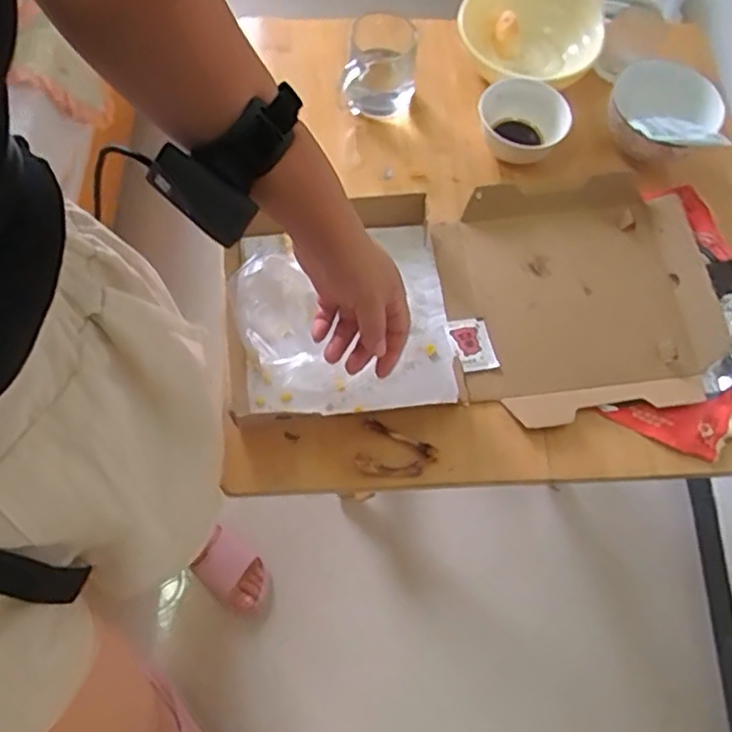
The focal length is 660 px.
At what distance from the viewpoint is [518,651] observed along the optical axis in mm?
1147

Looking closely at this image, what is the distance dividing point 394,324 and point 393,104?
459mm

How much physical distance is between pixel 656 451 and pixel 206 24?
1.903ft

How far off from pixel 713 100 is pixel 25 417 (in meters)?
0.821

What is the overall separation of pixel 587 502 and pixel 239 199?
1029 millimetres

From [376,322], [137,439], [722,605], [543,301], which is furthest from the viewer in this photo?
[722,605]

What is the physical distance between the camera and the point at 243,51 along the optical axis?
40.8cm

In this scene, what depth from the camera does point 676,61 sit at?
84.7 centimetres

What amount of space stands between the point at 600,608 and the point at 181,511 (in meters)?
0.895

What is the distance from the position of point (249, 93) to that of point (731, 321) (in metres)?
0.604

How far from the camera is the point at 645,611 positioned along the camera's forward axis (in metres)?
1.145

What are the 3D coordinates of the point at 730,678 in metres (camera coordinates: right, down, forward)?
(0.605, 0.519, 1.074)

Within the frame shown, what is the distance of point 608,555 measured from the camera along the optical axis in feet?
3.938

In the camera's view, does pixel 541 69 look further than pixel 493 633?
No

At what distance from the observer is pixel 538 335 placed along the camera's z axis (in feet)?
2.446

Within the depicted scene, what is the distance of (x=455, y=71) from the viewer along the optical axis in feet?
3.000

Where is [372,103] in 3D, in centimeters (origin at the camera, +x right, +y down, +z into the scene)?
(0.8, -33.8, 85.8)

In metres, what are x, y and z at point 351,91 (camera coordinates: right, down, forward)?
(-0.019, -0.350, 0.851)

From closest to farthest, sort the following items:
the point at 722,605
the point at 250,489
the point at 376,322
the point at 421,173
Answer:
the point at 376,322 → the point at 250,489 → the point at 421,173 → the point at 722,605

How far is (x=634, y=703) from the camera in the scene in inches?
43.87

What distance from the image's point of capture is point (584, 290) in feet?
2.517

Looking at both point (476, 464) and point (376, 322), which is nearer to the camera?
point (376, 322)

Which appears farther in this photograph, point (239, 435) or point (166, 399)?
point (239, 435)
